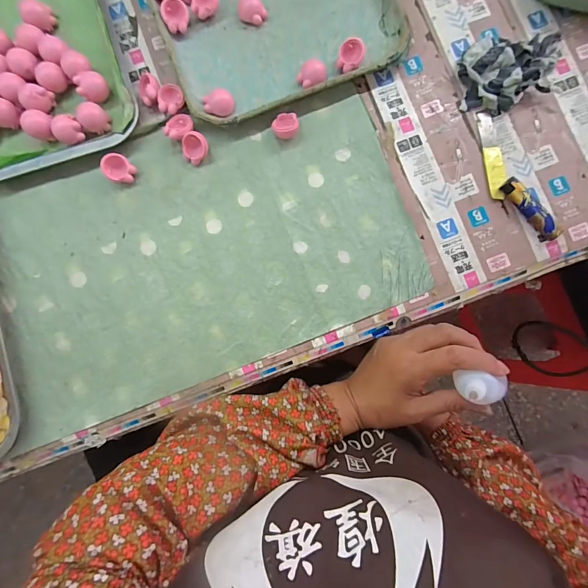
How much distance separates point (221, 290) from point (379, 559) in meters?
0.27

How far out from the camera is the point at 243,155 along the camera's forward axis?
37.7cm

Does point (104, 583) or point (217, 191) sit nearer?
point (104, 583)

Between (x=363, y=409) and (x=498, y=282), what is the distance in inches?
8.20

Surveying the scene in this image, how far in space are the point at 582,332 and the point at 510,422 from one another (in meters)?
0.60

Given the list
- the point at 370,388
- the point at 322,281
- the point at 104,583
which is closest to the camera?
the point at 104,583

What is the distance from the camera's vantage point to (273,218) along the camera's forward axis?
37.0cm

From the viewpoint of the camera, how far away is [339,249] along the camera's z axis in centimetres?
37.0

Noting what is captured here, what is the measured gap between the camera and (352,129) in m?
0.38

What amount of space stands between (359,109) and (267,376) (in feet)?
1.05

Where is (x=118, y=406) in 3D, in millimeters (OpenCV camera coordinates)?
(-191, 122, 359)

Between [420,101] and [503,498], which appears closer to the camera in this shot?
[503,498]

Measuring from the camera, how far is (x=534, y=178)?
369 mm

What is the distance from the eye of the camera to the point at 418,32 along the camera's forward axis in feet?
1.26

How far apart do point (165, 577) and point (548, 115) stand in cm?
56.8

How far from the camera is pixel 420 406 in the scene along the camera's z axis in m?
0.32

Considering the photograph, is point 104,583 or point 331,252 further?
point 331,252

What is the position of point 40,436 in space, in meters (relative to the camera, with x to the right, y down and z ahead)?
(-0.273, 0.154, 0.356)

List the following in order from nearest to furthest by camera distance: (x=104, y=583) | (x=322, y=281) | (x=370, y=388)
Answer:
(x=104, y=583), (x=370, y=388), (x=322, y=281)

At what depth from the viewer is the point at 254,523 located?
234 millimetres

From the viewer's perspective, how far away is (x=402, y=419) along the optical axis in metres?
0.32

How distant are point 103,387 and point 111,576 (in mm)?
190

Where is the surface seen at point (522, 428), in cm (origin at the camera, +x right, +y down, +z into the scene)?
(73.1, 43.1, 105.8)
